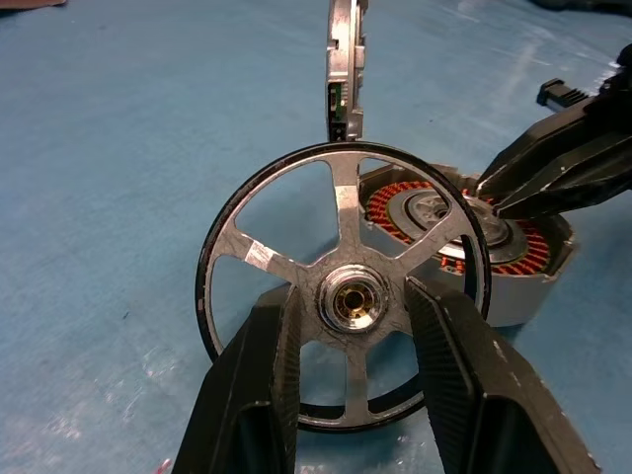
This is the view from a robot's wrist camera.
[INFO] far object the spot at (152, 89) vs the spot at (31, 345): the spot at (152, 89)
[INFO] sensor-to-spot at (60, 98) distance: 261mm
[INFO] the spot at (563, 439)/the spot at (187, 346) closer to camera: the spot at (563, 439)
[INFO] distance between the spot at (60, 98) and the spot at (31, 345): 193mm
